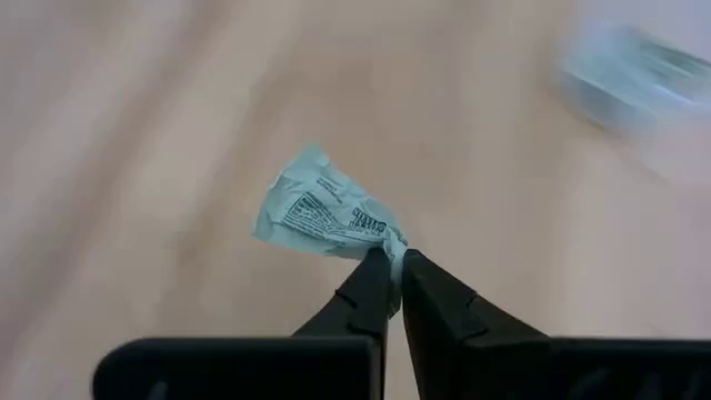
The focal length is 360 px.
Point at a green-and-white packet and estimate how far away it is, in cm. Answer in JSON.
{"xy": [322, 218], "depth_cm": 10.8}
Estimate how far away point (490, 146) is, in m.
0.220
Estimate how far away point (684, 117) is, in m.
0.265
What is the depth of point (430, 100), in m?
0.221
